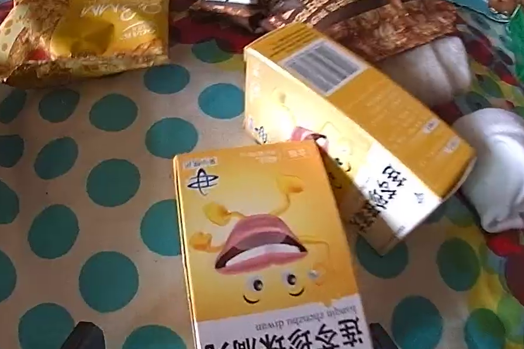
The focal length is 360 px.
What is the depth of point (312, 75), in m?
0.12
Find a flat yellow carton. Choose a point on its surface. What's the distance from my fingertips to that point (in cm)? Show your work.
Where the fingertips would meet: at (226, 317), depth ≈ 13.1 cm
Flat yellow carton: at (269, 270), depth ≈ 10.3 cm
Forward = object depth - fingertip depth = 10.3 - 13.1 = -2.8 cm
Right of the fingertips ≈ 1.2 cm
Down from the fingertips ≈ -2.1 cm
Straight-line distance = √(forward² + right² + down²) = √((-2.8)² + 1.2² + (-2.1)²) = 3.7 cm
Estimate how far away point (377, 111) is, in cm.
10.9
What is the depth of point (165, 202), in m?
0.15
